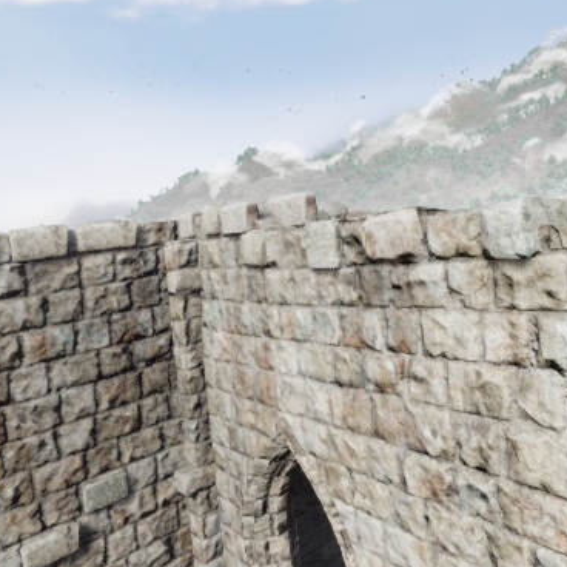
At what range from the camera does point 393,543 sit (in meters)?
4.67

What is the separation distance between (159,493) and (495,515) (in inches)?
205

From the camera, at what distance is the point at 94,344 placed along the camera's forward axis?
6.87 m

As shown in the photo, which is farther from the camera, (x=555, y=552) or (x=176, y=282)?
(x=176, y=282)

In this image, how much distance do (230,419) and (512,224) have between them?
4.91m

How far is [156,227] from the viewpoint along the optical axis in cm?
729

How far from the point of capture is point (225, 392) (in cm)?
694

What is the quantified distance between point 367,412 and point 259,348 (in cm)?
187

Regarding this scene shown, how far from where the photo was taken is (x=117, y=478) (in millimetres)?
7052

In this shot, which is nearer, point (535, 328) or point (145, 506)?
point (535, 328)

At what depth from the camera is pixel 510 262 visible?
331 cm

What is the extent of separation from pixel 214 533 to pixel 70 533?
1.94m

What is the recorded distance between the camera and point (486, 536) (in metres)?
3.75

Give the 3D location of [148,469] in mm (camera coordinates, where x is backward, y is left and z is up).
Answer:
(-7328, 1828, -2611)

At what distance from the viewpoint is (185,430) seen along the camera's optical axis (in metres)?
7.47

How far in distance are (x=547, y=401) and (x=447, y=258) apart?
127cm

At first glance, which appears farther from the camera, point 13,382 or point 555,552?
point 13,382

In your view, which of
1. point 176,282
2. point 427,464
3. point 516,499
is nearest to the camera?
point 516,499

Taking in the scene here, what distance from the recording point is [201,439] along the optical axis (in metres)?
7.37

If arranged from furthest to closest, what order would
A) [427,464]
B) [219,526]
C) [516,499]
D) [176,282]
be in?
[219,526] → [176,282] → [427,464] → [516,499]

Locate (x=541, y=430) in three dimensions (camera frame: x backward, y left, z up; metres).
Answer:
(-3.24, -1.81, -1.03)

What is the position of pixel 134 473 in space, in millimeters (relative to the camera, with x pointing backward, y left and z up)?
(-7225, 1985, -2627)

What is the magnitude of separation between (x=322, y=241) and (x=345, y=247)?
0.83ft
